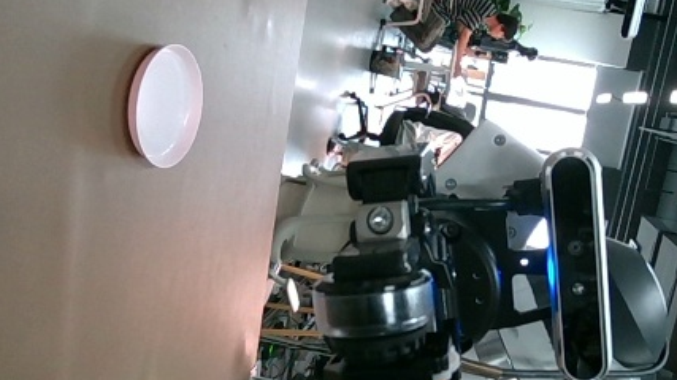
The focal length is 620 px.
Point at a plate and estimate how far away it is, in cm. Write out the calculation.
Position in the image: (165, 100)
Endpoints: (165, 46), (165, 167)
Size in pixels = 167 - 46 = 121 px
Physical size: about 18.2 cm
Distance = focal length * physical size / size in pixels = 620 * 18.2 / 121 = 93.3 cm
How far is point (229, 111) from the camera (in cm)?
115.8
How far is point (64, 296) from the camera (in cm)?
78.6
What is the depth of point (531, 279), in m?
0.30
